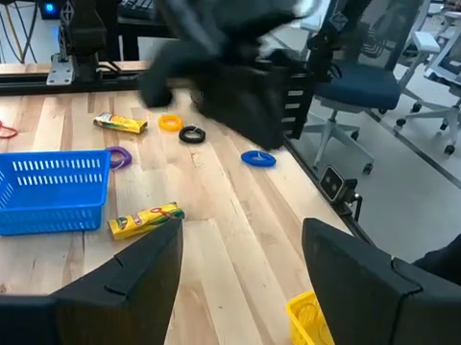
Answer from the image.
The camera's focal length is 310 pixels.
Q1. To put the yellow crayon pack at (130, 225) at the image centre by sliding the object itself, should it move left or right?
A1. right

Q2. If you push the yellow crayon pack sideways from its right side, as seen from the camera, does it move away from the gripper or toward the gripper?
A2. away from the gripper

